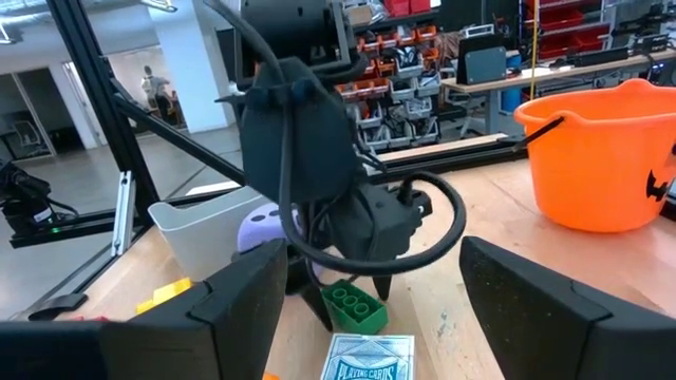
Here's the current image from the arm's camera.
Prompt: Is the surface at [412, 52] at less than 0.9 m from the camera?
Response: nope

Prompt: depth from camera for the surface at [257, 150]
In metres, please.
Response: 0.18

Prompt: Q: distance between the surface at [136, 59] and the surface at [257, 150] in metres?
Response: 5.64

